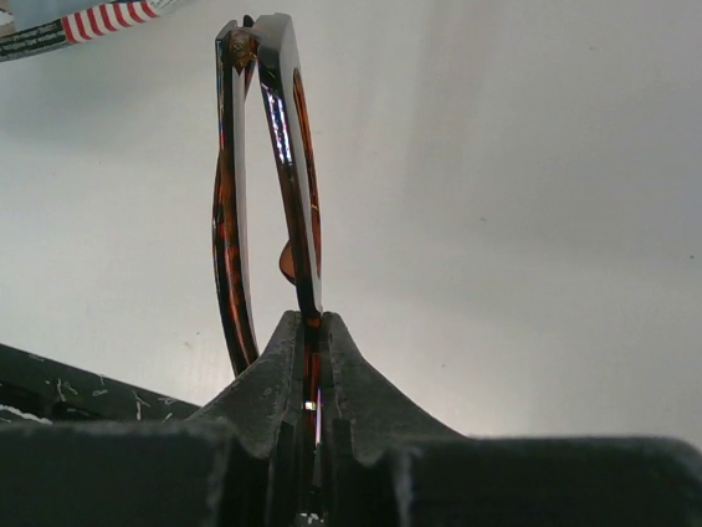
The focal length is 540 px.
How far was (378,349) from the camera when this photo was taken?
0.954 feet

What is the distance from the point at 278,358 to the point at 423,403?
0.197 m

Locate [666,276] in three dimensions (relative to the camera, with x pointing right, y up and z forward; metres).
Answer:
(0.147, -0.006, 0.257)

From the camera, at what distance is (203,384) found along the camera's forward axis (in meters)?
0.317

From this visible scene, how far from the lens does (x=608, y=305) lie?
10.35 inches

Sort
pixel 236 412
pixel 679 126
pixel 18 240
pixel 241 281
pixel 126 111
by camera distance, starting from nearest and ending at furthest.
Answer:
pixel 236 412
pixel 241 281
pixel 679 126
pixel 126 111
pixel 18 240

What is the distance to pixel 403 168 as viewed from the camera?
0.284 m

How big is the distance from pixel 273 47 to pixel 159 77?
248 millimetres

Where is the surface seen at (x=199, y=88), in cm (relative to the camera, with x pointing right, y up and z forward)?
(-9.0, 10.3, 31.0)

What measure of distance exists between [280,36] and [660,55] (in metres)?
0.222

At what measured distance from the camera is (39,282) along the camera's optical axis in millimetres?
344

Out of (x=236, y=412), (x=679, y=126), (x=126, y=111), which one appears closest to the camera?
(x=236, y=412)

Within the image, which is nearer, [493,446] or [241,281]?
[493,446]

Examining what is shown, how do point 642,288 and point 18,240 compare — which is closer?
point 642,288

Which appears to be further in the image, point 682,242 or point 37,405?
point 37,405

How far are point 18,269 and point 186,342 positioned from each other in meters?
0.137

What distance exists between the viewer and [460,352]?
0.280 m

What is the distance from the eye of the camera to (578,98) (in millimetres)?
262

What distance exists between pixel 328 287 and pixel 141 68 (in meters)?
0.178

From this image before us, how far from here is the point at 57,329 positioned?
34.1 centimetres

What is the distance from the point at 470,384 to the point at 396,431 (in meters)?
0.218

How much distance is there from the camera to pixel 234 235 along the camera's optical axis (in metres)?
0.128

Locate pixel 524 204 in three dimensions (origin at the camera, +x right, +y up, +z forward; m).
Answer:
(0.086, 0.029, 0.270)
